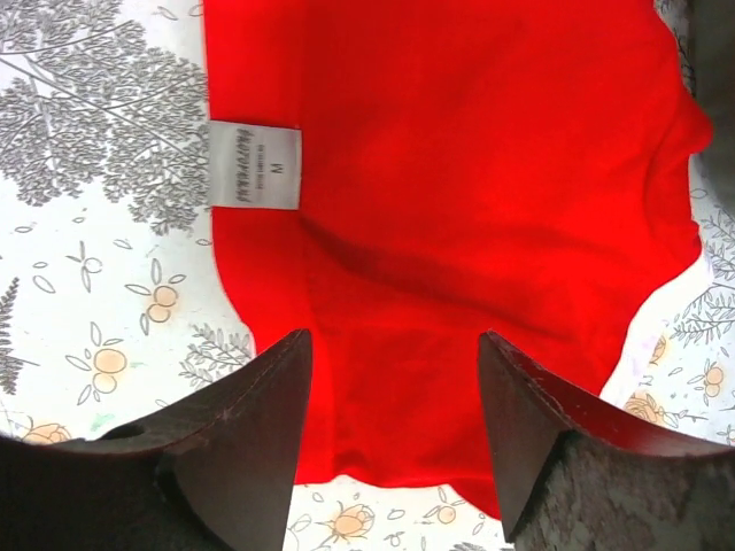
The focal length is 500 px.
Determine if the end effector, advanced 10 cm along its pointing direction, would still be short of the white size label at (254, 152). Nope
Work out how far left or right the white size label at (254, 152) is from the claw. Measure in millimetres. 54 mm left, roughly.
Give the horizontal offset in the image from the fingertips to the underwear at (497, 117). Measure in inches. About 1.7 in right, I think.
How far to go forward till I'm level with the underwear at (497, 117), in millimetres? 101 mm more.
